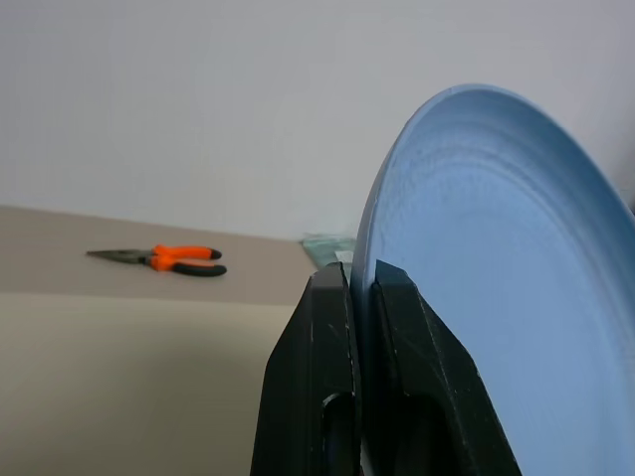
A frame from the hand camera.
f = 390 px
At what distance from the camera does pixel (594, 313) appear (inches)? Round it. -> 8 inches
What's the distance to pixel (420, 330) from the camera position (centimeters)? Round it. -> 7 centimeters
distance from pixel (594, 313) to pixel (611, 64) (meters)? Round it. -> 0.86 meters
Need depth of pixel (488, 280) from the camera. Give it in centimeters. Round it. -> 15 centimeters
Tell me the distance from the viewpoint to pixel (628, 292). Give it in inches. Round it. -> 8 inches
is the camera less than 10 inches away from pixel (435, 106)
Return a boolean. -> True
